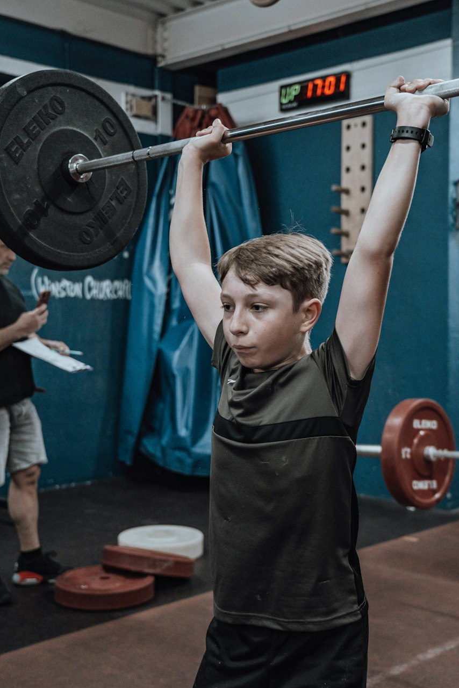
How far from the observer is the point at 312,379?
1.03 meters

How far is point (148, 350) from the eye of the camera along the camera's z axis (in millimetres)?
4024

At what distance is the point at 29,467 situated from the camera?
2555 millimetres

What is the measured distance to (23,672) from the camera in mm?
1944

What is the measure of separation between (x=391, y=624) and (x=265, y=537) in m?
1.42

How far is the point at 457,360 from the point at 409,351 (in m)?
0.22

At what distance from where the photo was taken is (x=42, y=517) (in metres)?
3.41

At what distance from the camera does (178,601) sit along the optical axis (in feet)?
8.08

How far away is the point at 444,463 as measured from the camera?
2310 millimetres

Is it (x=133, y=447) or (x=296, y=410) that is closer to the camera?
(x=296, y=410)

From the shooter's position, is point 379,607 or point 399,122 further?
point 379,607

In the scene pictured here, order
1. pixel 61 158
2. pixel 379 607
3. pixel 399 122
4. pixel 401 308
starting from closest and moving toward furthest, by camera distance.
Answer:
pixel 399 122 < pixel 61 158 < pixel 379 607 < pixel 401 308

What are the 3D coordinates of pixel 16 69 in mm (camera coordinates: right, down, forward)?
(-1026, -1324, 3720)

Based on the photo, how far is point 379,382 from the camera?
147 inches

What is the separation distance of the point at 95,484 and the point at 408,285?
74.5 inches

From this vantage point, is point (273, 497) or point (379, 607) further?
point (379, 607)

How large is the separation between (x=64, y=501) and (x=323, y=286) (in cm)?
287

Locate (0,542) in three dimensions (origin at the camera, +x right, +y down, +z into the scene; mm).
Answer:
(-892, 771, 3034)

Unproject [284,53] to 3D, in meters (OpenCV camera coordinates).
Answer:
(0.29, -1.51, 4.00)

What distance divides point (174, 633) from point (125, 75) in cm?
304

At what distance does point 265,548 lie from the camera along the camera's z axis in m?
1.03

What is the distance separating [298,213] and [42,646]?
250 centimetres

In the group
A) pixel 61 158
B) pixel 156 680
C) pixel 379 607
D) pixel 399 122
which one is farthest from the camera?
pixel 379 607
